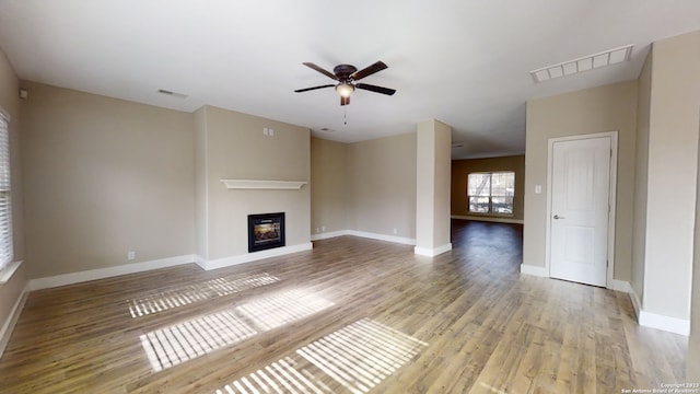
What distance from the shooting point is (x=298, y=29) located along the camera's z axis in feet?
7.91

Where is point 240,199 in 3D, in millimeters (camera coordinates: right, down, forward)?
(-2019, 50, 4965)

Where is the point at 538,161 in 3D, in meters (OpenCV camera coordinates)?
(2.92, -0.55, 4.19)

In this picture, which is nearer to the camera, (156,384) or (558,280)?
(156,384)

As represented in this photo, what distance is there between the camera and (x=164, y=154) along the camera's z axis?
4.62 m

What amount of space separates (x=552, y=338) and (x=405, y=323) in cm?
132

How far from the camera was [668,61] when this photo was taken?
8.47 ft

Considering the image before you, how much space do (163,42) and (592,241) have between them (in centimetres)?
576

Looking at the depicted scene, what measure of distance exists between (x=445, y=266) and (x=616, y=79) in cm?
348

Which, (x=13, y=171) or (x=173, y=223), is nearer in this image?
(x=13, y=171)

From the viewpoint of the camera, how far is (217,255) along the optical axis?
15.3 ft

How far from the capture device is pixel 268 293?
139 inches

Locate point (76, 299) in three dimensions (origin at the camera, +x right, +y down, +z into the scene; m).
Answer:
(-3.37, 1.26, 3.32)

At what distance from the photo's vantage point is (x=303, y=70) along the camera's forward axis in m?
3.22

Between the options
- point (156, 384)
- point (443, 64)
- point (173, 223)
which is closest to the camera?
point (156, 384)

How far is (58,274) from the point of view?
3.75 metres

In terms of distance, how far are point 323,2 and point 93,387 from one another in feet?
10.6

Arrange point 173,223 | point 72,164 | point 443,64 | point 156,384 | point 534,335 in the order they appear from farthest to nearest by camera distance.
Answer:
point 173,223 → point 72,164 → point 443,64 → point 534,335 → point 156,384

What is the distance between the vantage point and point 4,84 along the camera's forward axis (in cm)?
277

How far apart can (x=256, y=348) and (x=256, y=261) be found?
2.92 metres

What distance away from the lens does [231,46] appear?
8.86 ft

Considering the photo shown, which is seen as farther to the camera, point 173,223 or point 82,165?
point 173,223

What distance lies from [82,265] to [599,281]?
24.1 feet
